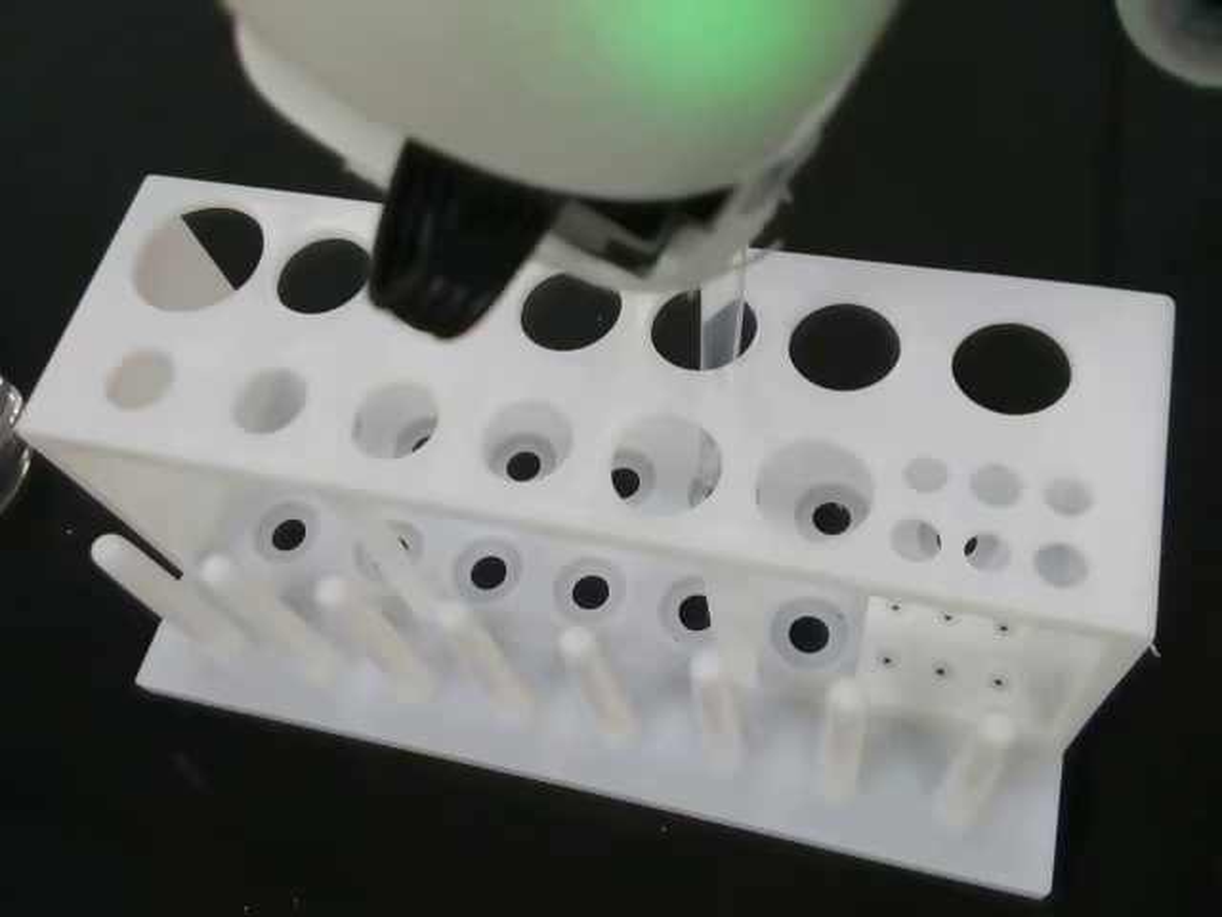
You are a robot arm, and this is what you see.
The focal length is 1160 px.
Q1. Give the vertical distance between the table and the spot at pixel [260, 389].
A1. 3.3in

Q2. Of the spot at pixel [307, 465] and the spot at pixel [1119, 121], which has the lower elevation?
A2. the spot at pixel [1119, 121]

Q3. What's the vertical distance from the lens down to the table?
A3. 11.3in

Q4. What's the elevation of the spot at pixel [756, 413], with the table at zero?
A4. 3.4in

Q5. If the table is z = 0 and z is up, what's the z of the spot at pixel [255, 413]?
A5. 3.2in

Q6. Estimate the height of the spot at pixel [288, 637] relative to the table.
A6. 1.2in

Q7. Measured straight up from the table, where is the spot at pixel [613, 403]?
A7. 3.4in

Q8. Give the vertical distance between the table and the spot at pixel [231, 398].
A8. 3.4in

